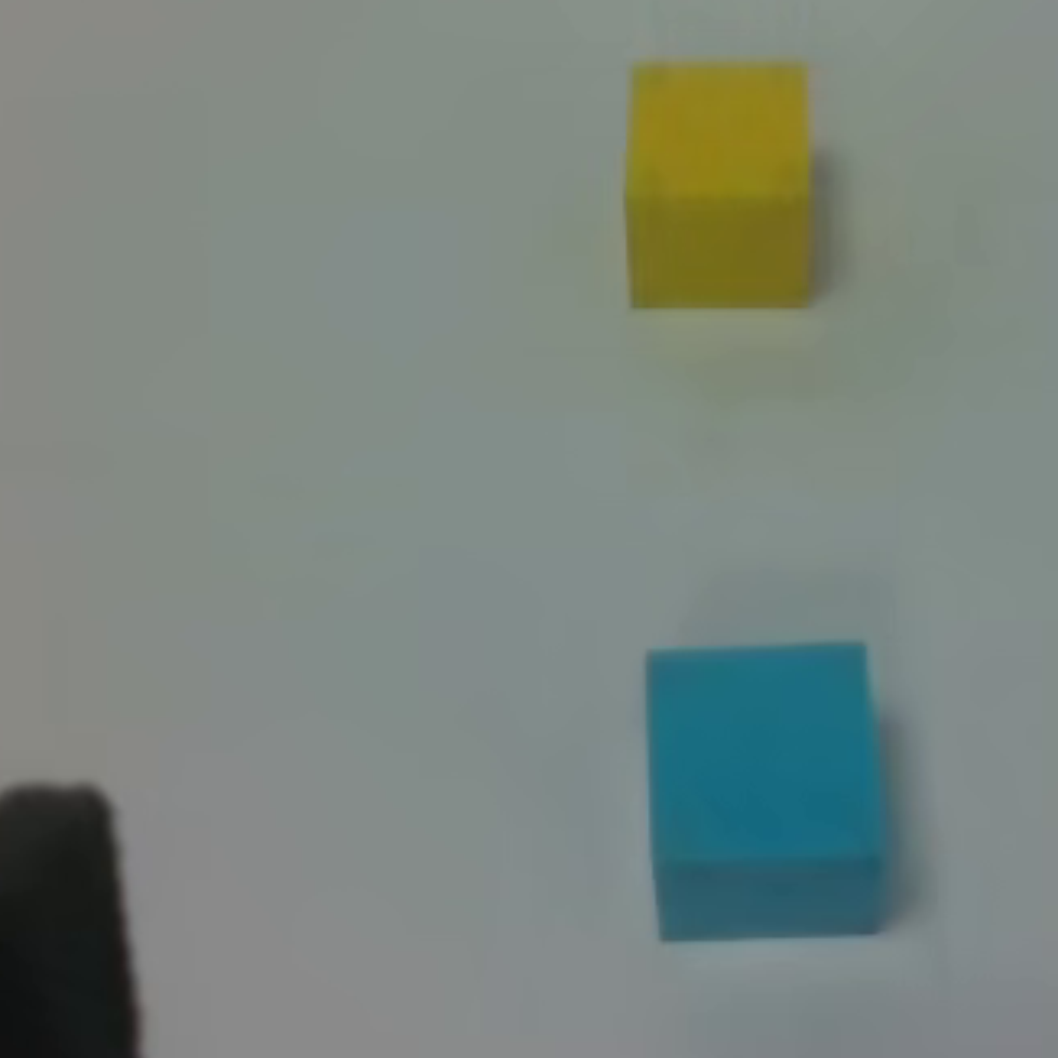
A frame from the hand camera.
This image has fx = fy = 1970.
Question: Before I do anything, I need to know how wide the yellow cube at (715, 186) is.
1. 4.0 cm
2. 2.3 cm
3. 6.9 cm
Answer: 1

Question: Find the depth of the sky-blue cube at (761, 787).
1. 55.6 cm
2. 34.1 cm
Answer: 2

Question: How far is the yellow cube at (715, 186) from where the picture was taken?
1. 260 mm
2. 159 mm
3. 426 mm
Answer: 3

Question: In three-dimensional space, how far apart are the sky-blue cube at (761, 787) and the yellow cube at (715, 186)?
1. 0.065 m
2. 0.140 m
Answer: 2

